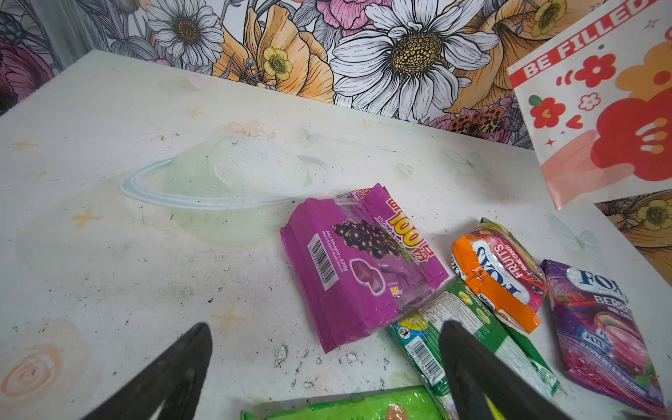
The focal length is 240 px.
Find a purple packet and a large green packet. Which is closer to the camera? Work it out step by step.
Purple packet: pixel (369, 268), depth ≈ 22.7 cm
Large green packet: pixel (456, 305), depth ≈ 27.8 cm
Compare the depths: 22.7 < 27.8
Answer: purple packet
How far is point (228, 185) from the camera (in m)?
0.323
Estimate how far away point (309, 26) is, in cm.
44.7
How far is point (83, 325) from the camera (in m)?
0.198
